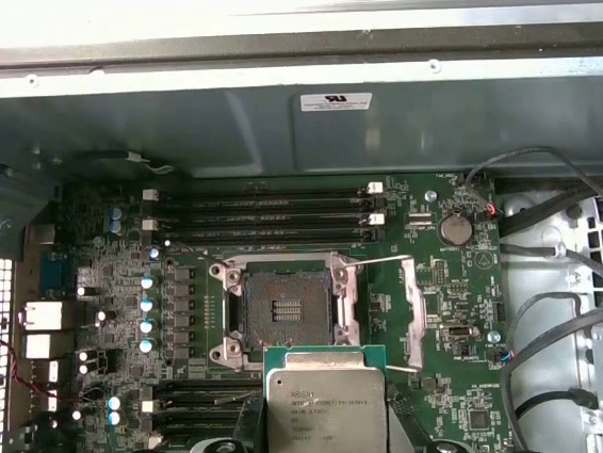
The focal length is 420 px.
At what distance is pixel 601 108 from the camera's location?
7.65 inches

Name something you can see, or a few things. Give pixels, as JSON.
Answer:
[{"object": "cpu cover", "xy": [416, 316]}]

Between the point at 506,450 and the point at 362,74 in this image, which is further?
the point at 506,450

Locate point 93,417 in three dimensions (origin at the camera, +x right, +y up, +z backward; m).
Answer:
(-0.137, -0.126, -0.270)

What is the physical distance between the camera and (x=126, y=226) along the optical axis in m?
0.288

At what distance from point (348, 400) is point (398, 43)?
12.2cm

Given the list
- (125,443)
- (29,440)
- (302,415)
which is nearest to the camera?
(302,415)

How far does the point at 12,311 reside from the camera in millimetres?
246

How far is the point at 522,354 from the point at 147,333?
0.760ft

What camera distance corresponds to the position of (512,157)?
0.269 metres

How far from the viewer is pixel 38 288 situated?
0.879 ft

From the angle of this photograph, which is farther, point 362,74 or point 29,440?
point 29,440

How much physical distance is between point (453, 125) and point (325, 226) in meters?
0.106

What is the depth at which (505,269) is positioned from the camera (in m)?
0.294

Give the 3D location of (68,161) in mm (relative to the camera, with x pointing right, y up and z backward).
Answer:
(-135, 38, -242)

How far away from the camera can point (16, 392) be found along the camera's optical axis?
24.5 cm

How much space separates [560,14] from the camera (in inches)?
12.80

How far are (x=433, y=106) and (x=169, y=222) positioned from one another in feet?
0.601
